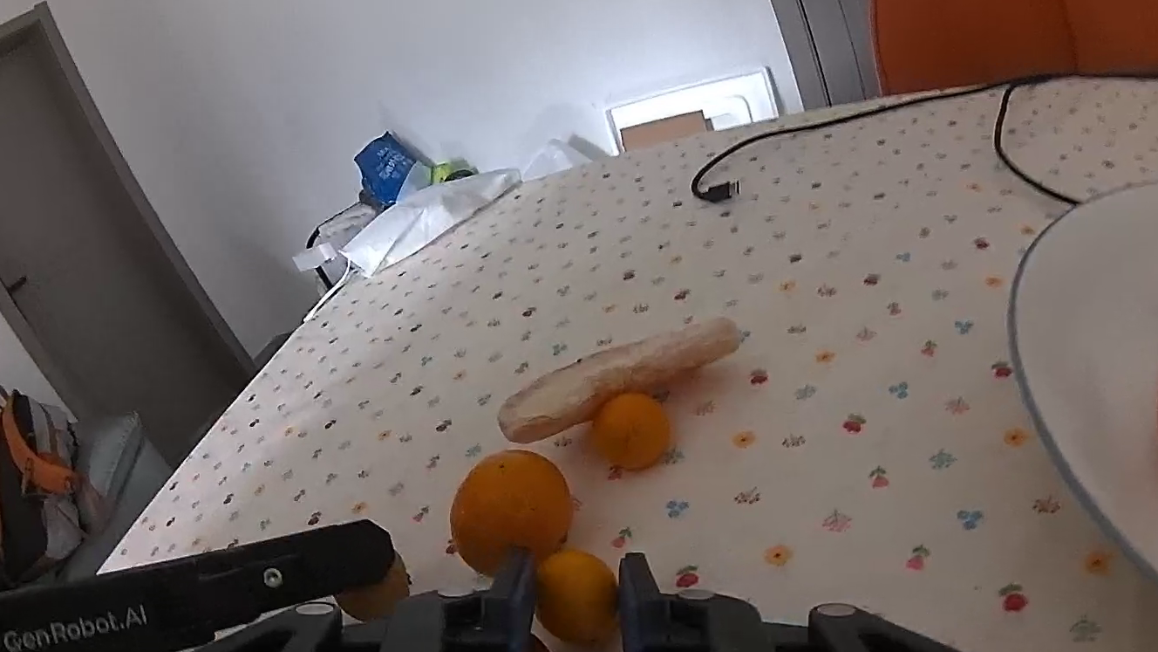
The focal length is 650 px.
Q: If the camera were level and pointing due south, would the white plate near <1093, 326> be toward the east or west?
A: west
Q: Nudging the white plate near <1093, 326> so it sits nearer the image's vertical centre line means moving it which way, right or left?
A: left
